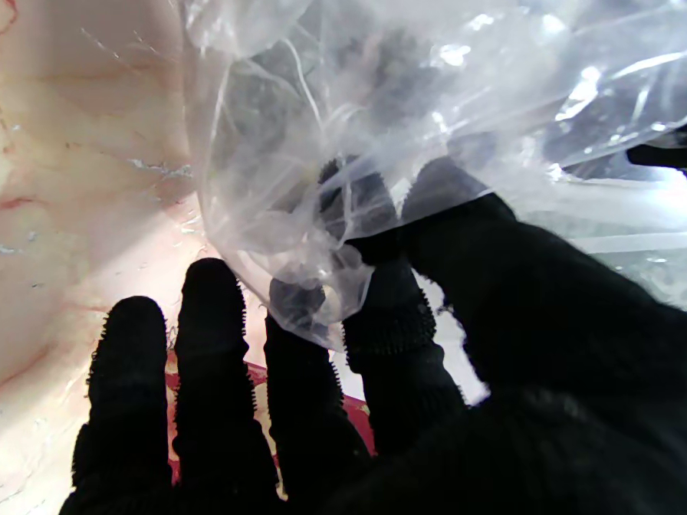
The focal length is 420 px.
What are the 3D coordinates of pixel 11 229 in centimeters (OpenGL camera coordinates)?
(-13.1, 1.1, -15.3)

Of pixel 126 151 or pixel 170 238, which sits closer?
pixel 126 151

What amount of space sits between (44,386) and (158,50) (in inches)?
7.01

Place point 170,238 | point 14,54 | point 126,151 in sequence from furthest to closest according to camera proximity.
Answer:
1. point 170,238
2. point 126,151
3. point 14,54

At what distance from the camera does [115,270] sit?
20.7 centimetres

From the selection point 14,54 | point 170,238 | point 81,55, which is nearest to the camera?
point 14,54

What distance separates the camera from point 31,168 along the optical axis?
0.515 ft

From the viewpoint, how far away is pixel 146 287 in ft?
0.762

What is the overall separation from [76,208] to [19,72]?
58mm

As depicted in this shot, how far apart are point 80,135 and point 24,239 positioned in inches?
2.06

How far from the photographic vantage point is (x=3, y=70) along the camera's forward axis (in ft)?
0.466

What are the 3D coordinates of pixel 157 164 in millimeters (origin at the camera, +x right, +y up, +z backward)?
(-105, 53, -227)

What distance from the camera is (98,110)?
0.184 meters

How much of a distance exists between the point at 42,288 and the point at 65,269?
0.013 m

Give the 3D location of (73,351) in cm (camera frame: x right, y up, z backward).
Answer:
(-13.0, -4.5, -19.0)

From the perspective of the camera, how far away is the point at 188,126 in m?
0.247

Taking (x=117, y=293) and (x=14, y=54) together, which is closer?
(x=14, y=54)

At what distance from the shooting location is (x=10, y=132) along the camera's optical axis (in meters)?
0.147

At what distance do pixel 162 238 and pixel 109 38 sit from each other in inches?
4.18

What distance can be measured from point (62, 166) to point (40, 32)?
2.05 inches

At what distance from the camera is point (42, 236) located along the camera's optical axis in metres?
0.166

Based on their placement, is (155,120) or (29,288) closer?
(29,288)

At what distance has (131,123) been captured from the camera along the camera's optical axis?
0.204 m
